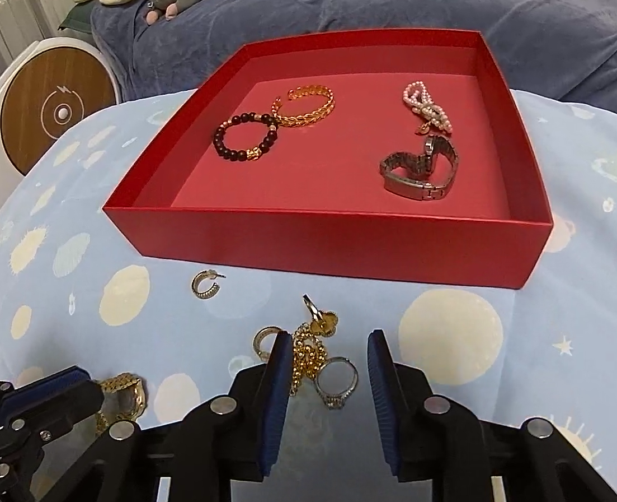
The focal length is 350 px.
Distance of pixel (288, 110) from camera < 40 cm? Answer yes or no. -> Yes.
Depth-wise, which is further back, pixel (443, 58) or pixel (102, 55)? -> Pixel (102, 55).
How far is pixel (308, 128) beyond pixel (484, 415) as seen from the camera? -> 15.0 cm.
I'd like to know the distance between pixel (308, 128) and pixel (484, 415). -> 23.9 cm.
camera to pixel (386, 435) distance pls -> 7.8 cm.
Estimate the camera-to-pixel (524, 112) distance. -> 22.6 cm.
